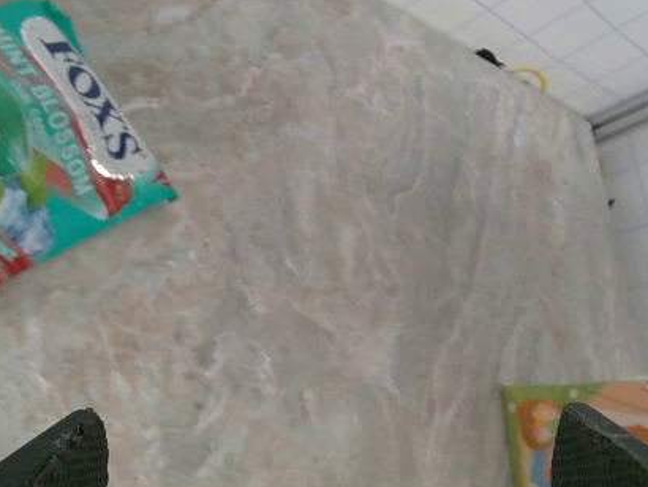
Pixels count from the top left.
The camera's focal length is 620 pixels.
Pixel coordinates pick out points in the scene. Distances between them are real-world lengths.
A straight line from pixel 361,337 to pixel 509,407 would be sixteen centimetres long.
A straight line from pixel 24,385 to pixel 237,347 would be twelve centimetres long.
A straight line from pixel 473,449 to pixel 512,106 would be thirty-nine centimetres long.
The estimated depth of pixel 473,449 from the camera is forty-nine centimetres.
